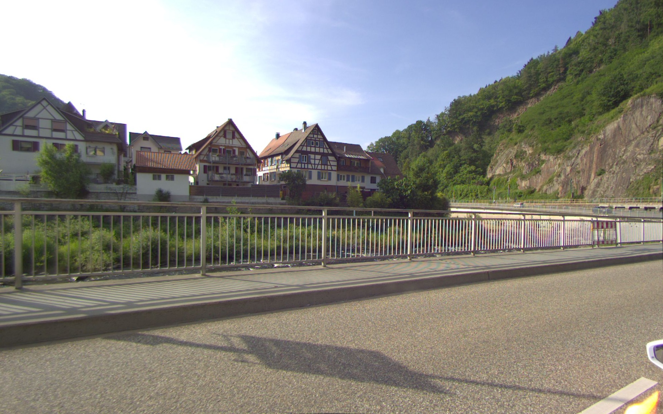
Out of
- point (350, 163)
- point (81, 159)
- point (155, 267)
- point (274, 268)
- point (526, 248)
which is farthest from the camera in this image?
point (350, 163)

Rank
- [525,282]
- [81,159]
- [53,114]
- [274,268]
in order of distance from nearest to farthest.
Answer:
1. [274,268]
2. [525,282]
3. [81,159]
4. [53,114]

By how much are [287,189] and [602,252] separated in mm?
45902

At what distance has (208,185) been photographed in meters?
46.8

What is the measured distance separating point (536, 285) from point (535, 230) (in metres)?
4.86

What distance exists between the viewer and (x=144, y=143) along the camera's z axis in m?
64.8

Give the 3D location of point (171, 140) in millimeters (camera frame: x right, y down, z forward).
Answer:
(-33366, -13652, 69752)

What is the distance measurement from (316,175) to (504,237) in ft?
159

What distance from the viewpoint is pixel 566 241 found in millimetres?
12242

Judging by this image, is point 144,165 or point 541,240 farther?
point 144,165

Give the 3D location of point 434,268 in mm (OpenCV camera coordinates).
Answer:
(2202, 1236, 7416)

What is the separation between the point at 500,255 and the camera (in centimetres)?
952

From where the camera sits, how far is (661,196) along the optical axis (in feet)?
254

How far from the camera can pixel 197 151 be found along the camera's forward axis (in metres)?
50.8

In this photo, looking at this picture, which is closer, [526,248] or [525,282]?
[525,282]

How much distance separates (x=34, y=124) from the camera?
1619 inches

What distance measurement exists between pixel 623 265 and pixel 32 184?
51502mm

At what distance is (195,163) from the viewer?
51483 millimetres

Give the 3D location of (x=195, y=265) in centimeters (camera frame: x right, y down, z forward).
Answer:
(-234, 92, 577)

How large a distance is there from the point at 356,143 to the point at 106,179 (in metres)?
40.7

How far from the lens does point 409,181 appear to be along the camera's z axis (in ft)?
198

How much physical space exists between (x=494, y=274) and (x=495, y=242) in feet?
8.95

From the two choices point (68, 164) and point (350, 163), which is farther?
point (350, 163)
